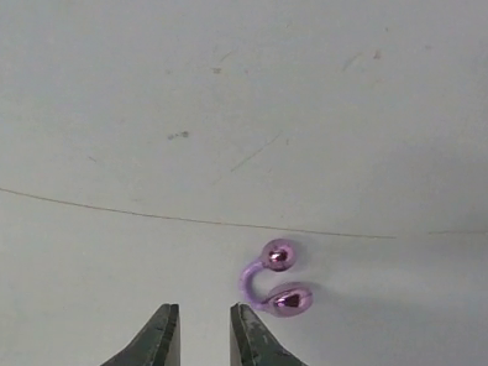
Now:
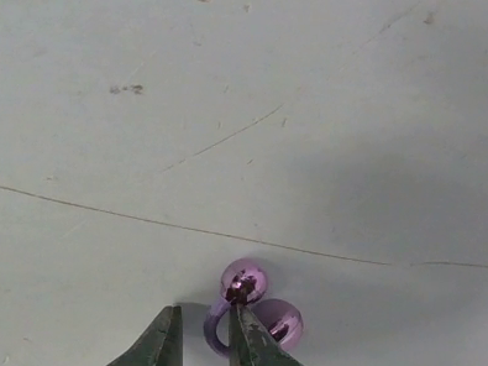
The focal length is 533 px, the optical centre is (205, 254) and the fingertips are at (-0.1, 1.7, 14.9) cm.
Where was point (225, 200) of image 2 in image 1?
[254, 201]
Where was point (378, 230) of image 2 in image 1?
[377, 210]
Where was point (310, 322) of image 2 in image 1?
[337, 288]
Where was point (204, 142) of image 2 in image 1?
[234, 163]
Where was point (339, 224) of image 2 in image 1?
[344, 209]
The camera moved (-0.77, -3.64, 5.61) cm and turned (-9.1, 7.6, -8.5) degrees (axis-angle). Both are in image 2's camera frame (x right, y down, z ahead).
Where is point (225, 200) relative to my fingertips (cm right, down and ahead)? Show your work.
Match in image 1: (254, 201)
Lens distortion: small
With the camera's turn undone = (254, 201) rotated by (9.1, -7.6, 8.5) degrees = (198, 117)
Parallax in y = 117 - 200 = -83 px
Pixels from centre = 117 - 254 = -137 px
Depth = (focal length · move down - pixels from centre · move ahead) / parallax = (533 · (-3.64) - (-137) · 5.61) / (-83) = (-1940.12 - (-768.57)) / (-83) = -1171.55 / (-83) = 14.1 cm
Right of the camera = (x - centre x) · depth / focal length = (225 - 205) · 14.1 / 533 = 0.5 cm
Down from the camera = (y - centre y) · depth / focal length = (200 - 254) · 14.1 / 533 = -1.4 cm
Offset = (right, down, depth) - fingertips = (0.5, -1.4, 14.1) - (-0.1, 1.7, 14.9) = (0.6, -3.1, -0.8) cm
Between the fingers? no
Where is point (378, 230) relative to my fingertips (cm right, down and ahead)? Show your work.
Match in image 1: (377, 210)
Lens distortion: small
With the camera's turn undone = (377, 210) rotated by (9.1, -7.6, 8.5) degrees = (315, 147)
Parallax in y = 147 - 230 = -83 px
Pixels from centre = 147 - 254 = -107 px
Depth = (focal length · move down - pixels from centre · move ahead) / parallax = (533 · (-3.64) - (-107) · 5.61) / (-83) = (-1940.12 - (-600.27)) / (-83) = -1339.85 / (-83) = 16.1 cm
Right of the camera = (x - centre x) · depth / focal length = (378 - 205) · 16.1 / 533 = 5.2 cm
Down from the camera = (y - centre y) · depth / focal length = (230 - 254) · 16.1 / 533 = -0.7 cm
Offset = (right, down, depth) - fingertips = (5.2, -0.7, 16.1) - (-0.1, 1.7, 14.9) = (5.3, -2.4, 1.2) cm
Between the fingers? no
